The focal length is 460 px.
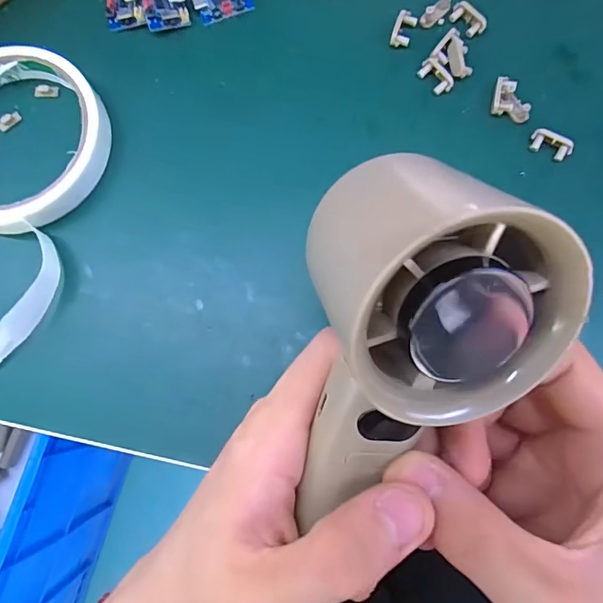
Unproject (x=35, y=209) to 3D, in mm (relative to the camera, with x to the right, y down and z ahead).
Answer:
(-125, -43, 217)

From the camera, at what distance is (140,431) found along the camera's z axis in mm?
209

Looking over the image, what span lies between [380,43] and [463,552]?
230 millimetres

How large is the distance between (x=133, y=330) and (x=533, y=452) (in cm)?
17.6

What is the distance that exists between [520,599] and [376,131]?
0.655 feet

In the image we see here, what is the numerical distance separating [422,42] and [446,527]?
0.22 m

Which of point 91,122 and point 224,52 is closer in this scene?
point 91,122

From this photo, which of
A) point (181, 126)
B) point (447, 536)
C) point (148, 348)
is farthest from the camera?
point (181, 126)

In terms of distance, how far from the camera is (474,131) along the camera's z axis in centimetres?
22.8

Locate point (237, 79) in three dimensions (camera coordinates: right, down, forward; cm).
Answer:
(-3.3, -11.6, 24.0)

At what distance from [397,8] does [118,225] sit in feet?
0.59

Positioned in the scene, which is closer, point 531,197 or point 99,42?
point 531,197

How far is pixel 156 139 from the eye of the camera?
0.24 metres

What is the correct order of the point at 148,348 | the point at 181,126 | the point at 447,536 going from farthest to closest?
the point at 181,126, the point at 148,348, the point at 447,536

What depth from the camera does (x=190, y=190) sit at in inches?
9.30

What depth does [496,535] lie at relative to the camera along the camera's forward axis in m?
0.13

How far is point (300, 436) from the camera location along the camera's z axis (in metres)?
0.14

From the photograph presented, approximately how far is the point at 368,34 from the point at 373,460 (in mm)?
211

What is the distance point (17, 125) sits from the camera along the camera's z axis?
241mm

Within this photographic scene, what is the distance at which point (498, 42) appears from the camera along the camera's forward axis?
0.23m

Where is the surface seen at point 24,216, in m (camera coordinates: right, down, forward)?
(-0.130, -0.040, 0.216)

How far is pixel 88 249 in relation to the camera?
231 mm

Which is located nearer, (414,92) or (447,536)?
(447,536)
